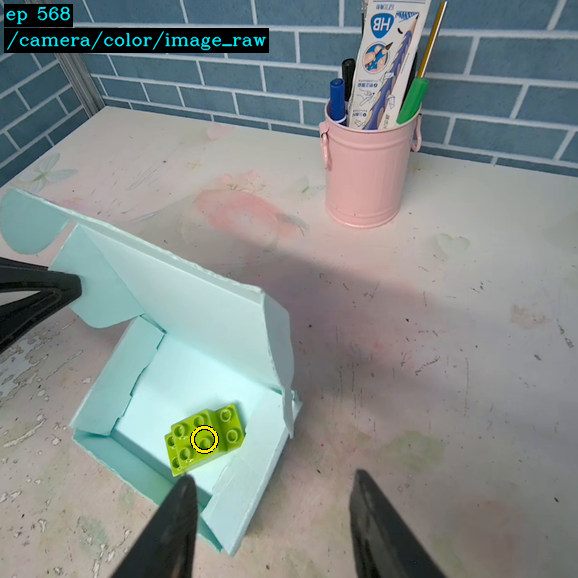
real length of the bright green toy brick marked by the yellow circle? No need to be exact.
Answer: Roughly 0.06 metres
